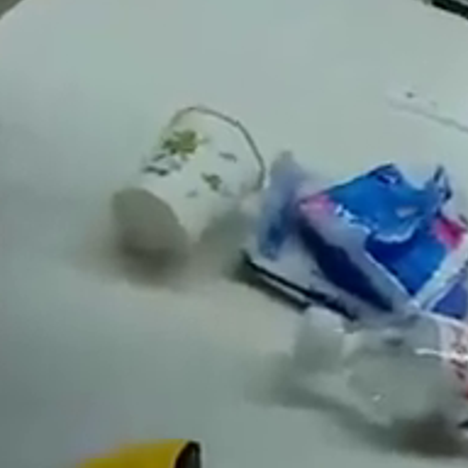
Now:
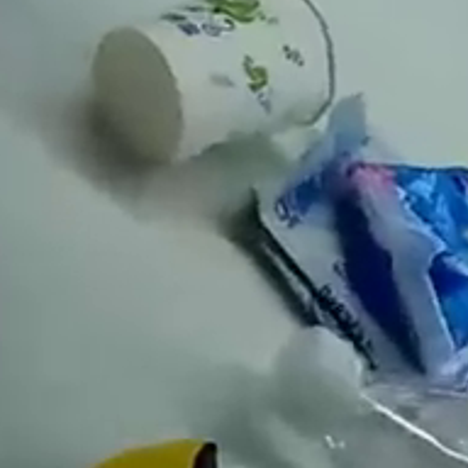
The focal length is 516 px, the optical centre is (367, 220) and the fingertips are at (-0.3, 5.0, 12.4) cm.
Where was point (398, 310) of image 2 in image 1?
[363, 281]
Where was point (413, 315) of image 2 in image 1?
[373, 281]
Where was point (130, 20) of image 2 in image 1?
[126, 181]
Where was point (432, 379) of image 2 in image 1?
[401, 316]
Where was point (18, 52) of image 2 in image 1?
[54, 225]
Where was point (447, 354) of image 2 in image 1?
[405, 298]
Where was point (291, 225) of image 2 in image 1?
[273, 258]
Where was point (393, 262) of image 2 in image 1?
[347, 252]
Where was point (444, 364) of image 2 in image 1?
[407, 305]
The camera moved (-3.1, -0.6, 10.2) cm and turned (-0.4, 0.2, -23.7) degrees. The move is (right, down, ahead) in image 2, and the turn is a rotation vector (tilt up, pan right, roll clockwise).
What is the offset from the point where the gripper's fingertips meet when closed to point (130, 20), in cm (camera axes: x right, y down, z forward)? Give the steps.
Match in image 1: (126, 181)
Lens distortion: too large to triangulate
Depth ≈ 21.6 cm
Right of the camera ≈ -11.4 cm
Down from the camera ≈ -9.6 cm
From the fingertips = (right, down, depth) − fingertips = (-11.4, -9.6, 21.6) − (-0.3, 5.0, 12.4) = (-11.1, -14.6, 9.2) cm
Would the fingertips close on that exact spot? no
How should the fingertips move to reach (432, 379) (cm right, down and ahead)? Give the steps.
Match in image 1: (401, 316)
Lens distortion: small
Without the rotation = (401, 316) rotated by (0.4, -0.2, 23.7) degrees = (359, 318)
Parallax in x = 359 − 432 = -73 px
Pixels from centre = 359 − 367 = -8 px
Depth = (focal length × move right − pixels from centre × move ahead) ÷ parallax = (516 × (-3.1) − (-8) × 10.2) ÷ (-73) = (-1599.6 − (-81.6)) ÷ (-73) = -1518 ÷ (-73) = 20.8 cm
Right of the camera ≈ 2.7 cm
Down from the camera ≈ 6.7 cm
From the fingertips = (right, down, depth) − fingertips = (2.7, 6.7, 20.8) − (-0.3, 5.0, 12.4) = (3.0, 1.7, 8.4) cm
Would the fingertips close on that exact spot? no
